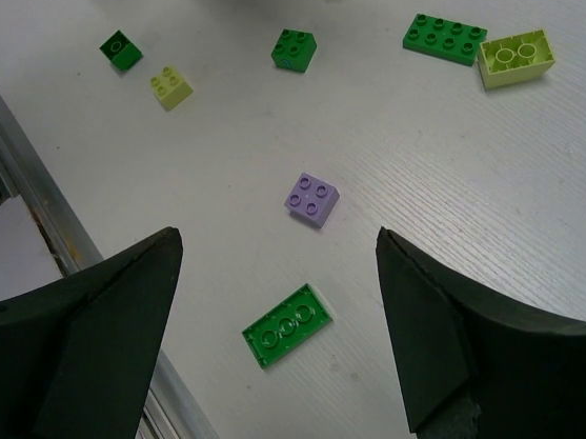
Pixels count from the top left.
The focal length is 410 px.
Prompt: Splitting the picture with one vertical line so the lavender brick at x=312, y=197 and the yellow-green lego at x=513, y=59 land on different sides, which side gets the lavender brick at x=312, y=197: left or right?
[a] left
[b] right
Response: [a] left

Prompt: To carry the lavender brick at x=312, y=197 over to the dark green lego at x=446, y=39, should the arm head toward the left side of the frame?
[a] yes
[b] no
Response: [b] no

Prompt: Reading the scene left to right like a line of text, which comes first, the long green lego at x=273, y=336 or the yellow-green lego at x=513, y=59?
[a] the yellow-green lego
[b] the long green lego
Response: [b] the long green lego

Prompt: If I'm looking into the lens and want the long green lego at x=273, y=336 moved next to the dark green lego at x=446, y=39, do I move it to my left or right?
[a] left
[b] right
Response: [a] left

